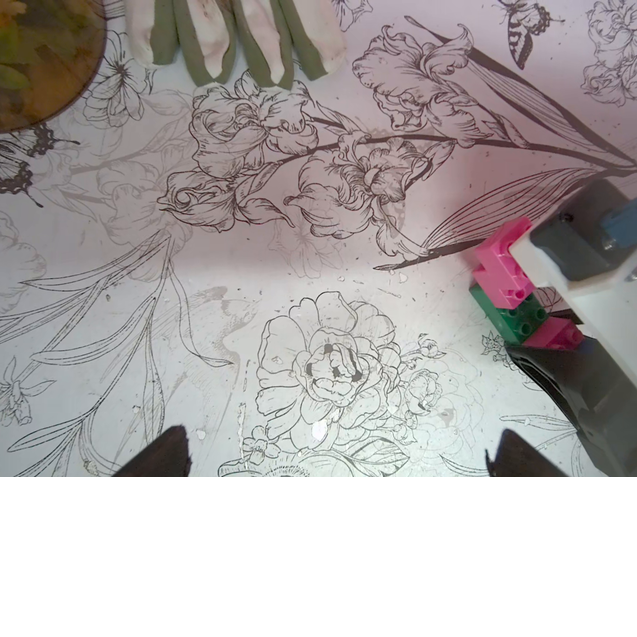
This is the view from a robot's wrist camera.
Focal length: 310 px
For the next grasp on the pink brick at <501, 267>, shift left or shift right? right
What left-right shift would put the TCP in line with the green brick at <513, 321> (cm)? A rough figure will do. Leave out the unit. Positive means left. -12
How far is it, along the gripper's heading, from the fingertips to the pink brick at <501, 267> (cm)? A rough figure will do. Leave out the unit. 11
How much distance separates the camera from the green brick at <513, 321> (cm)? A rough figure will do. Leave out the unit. 22
